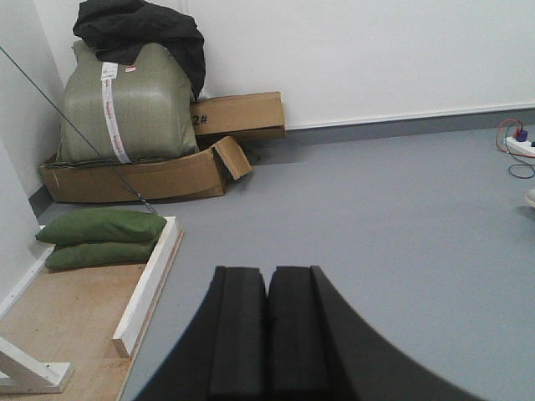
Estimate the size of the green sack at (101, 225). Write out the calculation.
True size ≈ 45.8 cm
Edge pixels: (44, 227), (165, 223)
Apparent size = √((165 − 44)² + (227 − 223)²) = 121 px
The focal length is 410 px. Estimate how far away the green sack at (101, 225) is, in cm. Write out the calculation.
Distance from the camera = focal length × true size ÷ apparent size = 410 × 45.8 ÷ 121 = 155.2 cm
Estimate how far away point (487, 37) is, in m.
2.16
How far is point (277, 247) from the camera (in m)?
1.64
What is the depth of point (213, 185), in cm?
202.7
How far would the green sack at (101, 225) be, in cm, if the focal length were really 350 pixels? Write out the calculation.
Distance from the camera = focal length × true size ÷ apparent size = 350 × 45.8 ÷ 121 = 132.5 cm
